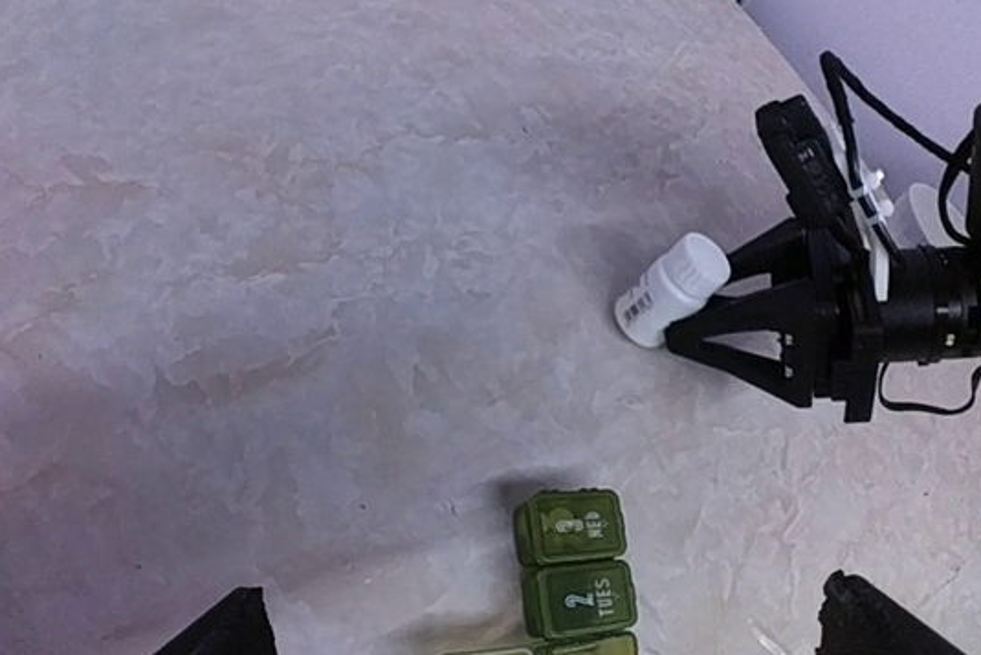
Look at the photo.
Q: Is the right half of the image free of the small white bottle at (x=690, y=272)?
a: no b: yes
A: a
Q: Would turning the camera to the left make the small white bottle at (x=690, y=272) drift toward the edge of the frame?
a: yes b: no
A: a
